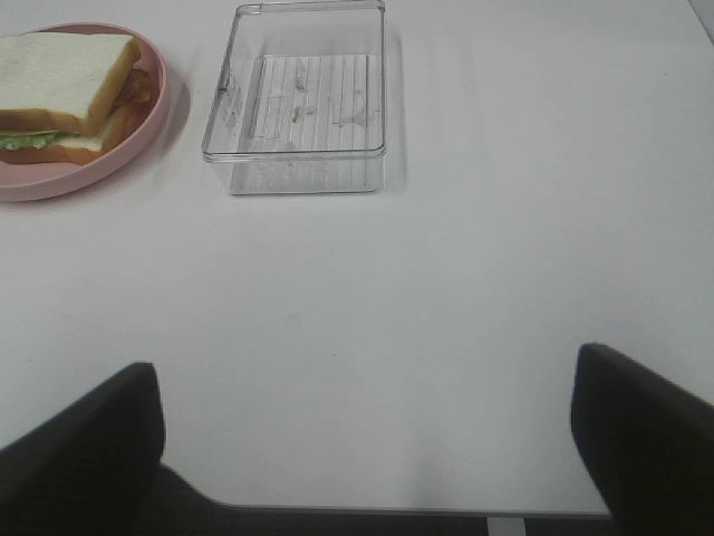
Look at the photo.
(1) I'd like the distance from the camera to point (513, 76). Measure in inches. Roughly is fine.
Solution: 19 inches
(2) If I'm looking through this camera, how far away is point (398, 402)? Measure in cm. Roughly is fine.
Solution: 33 centimetres
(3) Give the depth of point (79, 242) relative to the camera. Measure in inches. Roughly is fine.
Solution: 16 inches
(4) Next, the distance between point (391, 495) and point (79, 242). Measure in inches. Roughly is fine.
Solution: 11 inches
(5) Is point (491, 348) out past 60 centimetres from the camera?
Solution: Nope
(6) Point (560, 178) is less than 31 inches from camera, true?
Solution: Yep
